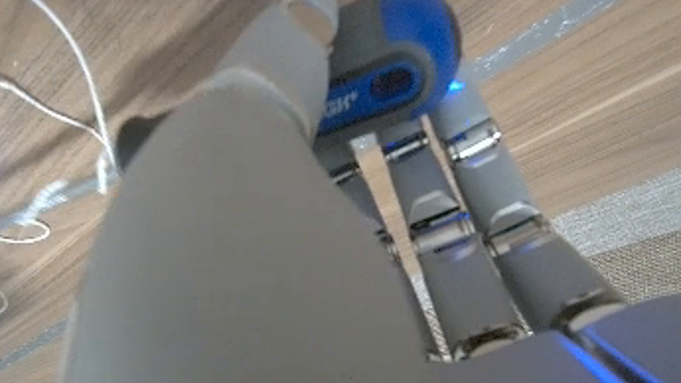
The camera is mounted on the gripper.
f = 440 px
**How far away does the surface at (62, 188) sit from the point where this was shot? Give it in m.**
0.224 meters.

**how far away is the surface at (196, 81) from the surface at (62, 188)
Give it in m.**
0.102 meters.

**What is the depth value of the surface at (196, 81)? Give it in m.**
0.195 meters.

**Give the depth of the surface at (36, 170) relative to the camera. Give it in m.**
0.208 meters.

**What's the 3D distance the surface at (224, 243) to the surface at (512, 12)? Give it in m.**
0.205 meters.

